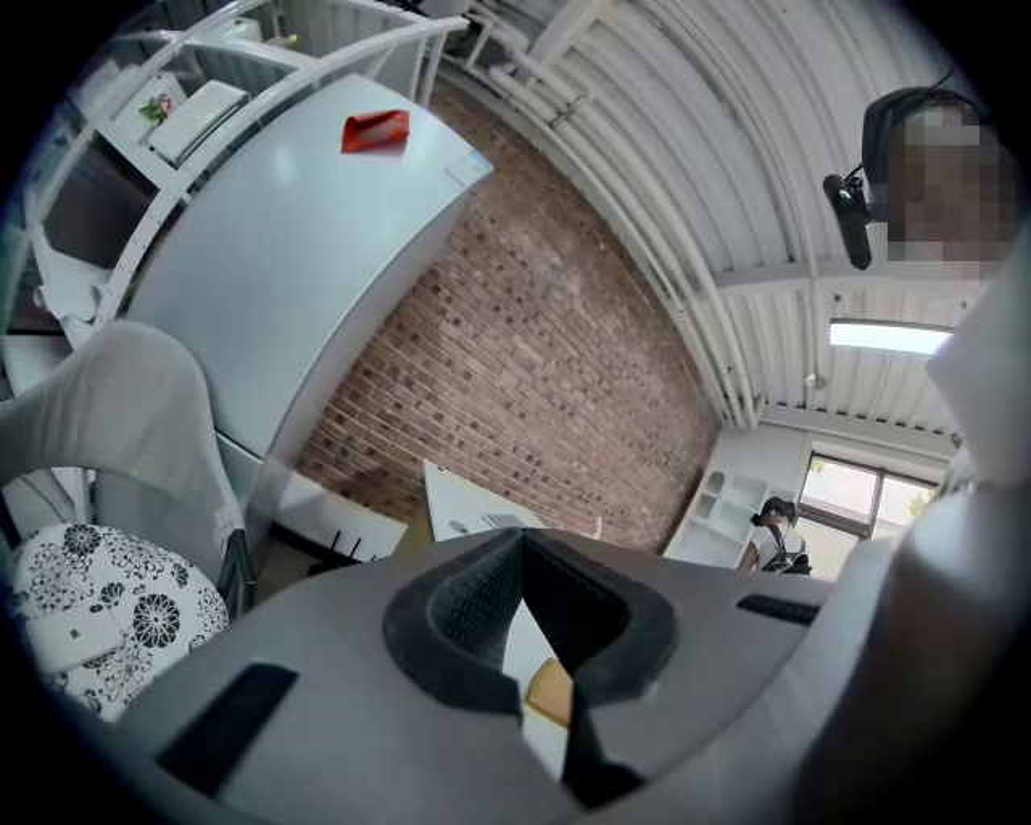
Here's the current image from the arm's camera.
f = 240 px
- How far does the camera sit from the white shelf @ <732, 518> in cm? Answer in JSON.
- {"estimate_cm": 198.8}
